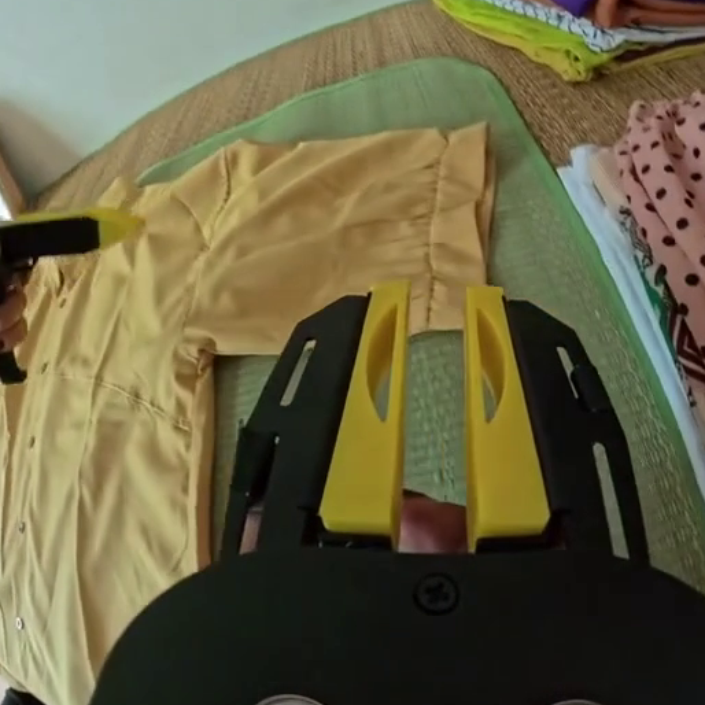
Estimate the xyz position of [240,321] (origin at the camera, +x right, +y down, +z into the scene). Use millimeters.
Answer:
(-88, -22, 299)

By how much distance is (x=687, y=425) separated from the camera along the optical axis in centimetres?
15.2

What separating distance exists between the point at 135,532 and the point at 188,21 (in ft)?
2.571

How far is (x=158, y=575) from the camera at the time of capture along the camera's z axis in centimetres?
25.4

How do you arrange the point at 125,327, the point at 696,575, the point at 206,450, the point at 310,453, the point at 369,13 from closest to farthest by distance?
the point at 310,453, the point at 696,575, the point at 206,450, the point at 125,327, the point at 369,13

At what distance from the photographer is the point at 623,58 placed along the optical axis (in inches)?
10.15

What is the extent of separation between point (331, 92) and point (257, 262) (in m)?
0.276

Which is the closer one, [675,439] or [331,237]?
[675,439]

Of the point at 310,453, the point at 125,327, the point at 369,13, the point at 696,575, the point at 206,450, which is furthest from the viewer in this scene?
the point at 369,13

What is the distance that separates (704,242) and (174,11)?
2.772 ft

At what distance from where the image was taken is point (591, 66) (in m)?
0.261

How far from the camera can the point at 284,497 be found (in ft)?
0.228

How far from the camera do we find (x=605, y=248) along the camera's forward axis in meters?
0.209

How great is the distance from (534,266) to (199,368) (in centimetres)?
26.2

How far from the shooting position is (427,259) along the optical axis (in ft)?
0.861

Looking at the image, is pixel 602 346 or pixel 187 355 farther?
pixel 187 355

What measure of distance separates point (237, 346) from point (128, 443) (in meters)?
0.141

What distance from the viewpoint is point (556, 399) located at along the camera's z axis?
0.075m

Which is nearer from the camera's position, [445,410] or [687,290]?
[687,290]

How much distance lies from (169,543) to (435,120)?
0.436 m

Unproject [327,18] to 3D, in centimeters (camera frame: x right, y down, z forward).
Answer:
(-7.8, -59.7, 53.7)

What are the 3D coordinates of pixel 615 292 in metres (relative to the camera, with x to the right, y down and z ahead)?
(0.164, -0.034, 0.201)

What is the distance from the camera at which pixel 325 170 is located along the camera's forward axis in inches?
12.86
